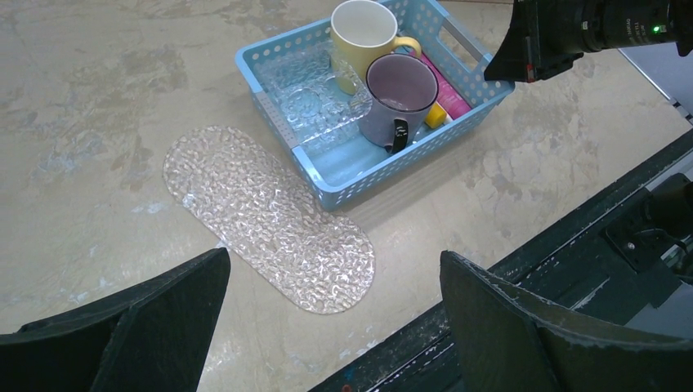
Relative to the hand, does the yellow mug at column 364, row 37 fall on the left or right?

right

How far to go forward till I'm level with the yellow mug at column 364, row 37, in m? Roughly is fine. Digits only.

0.36

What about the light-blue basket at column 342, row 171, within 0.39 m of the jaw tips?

yes

